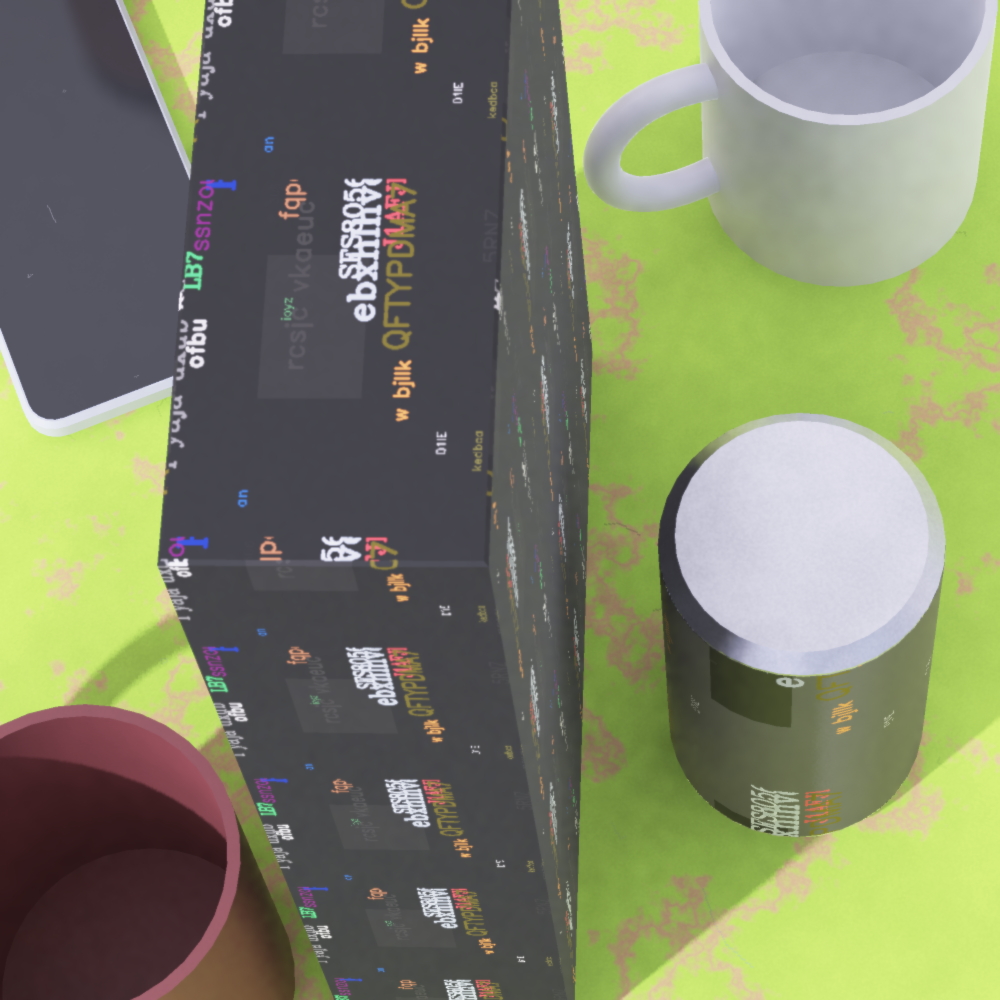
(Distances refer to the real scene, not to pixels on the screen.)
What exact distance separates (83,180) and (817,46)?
0.698 ft

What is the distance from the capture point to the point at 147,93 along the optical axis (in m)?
0.96

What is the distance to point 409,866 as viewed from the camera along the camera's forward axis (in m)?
0.72

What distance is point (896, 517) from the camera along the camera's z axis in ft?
2.51

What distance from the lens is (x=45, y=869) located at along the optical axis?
857 mm

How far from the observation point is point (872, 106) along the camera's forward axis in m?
0.95

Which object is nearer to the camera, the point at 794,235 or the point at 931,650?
the point at 931,650

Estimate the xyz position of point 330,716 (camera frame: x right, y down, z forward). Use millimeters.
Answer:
(-33, 42, 642)

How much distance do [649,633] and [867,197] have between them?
0.13 m

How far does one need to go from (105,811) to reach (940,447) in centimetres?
24.6

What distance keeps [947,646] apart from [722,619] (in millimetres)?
142

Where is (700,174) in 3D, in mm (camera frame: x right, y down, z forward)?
(55, -89, 918)

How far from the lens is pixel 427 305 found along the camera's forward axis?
59.4 centimetres

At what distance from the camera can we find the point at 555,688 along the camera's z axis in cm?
76.3

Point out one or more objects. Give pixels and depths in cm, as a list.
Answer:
- can [799,621]: 75.7 cm

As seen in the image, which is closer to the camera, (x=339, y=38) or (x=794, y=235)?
(x=339, y=38)

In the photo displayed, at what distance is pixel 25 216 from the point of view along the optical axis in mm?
947

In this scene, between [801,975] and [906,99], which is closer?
[801,975]
